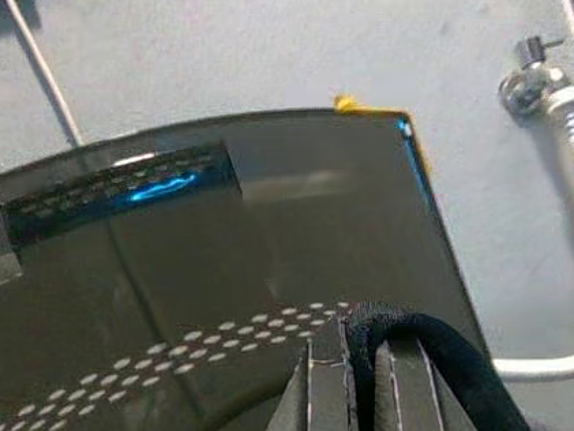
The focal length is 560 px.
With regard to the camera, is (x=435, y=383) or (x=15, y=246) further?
(x=15, y=246)

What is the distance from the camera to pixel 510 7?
64.8cm

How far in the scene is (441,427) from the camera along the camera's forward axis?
7.2 cm

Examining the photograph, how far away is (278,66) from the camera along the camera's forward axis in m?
0.571

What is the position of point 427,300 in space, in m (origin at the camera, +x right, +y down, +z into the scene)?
(0.102, 0.062, 0.398)

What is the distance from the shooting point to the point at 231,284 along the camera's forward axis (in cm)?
37.2

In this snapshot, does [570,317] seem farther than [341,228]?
Yes

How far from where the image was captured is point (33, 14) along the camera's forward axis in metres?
0.515

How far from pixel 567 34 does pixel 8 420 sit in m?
0.695

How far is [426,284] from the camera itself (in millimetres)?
399

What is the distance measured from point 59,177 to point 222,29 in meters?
0.278

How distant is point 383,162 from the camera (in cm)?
40.4

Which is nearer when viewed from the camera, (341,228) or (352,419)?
(352,419)

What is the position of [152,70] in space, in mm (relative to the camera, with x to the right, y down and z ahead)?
(-130, -139, 536)

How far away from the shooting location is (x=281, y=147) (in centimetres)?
38.5

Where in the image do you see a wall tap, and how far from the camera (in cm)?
[526,75], 60.6 cm

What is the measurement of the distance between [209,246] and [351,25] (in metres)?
0.341

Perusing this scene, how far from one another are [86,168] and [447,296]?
266 millimetres
